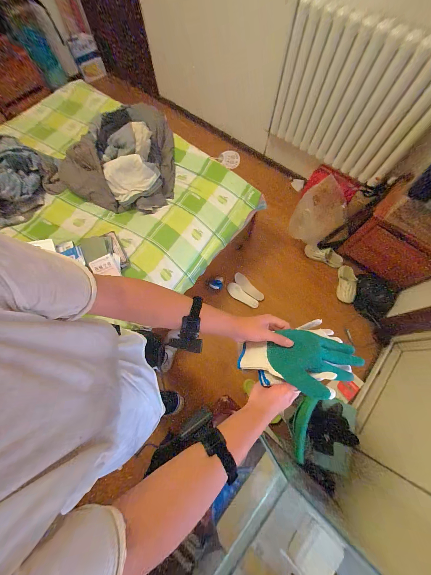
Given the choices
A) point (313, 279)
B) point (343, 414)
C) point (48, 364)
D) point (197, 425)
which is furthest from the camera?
point (313, 279)

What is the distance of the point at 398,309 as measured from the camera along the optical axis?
126.9 centimetres

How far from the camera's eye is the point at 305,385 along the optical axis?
1.307 feet

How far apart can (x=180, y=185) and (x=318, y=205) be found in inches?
38.50

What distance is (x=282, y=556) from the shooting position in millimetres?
588

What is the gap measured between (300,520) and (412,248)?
136.8 centimetres

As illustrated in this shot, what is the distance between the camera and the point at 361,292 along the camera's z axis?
1430 mm

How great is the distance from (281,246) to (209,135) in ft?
3.49

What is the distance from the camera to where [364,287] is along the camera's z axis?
141.6 centimetres

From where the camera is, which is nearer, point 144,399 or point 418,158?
point 144,399

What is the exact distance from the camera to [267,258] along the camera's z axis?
1.59 m

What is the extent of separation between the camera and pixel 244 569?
685mm

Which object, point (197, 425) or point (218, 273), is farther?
point (218, 273)

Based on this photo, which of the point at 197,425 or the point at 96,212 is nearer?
the point at 197,425

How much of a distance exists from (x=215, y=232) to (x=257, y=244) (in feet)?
1.52

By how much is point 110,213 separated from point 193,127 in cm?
97.6

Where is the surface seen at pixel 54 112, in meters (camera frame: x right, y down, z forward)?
(-0.972, -1.056, 1.269)

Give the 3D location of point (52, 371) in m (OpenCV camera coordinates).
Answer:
(-0.210, 0.109, 0.270)

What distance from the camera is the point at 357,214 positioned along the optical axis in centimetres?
141.3

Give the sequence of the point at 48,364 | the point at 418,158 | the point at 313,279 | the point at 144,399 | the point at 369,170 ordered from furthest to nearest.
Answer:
the point at 313,279
the point at 369,170
the point at 418,158
the point at 144,399
the point at 48,364

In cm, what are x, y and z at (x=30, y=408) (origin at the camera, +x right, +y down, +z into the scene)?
(-21.0, 13.8, 23.9)

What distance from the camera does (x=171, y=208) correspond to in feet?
3.93

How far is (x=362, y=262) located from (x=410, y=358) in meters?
0.62
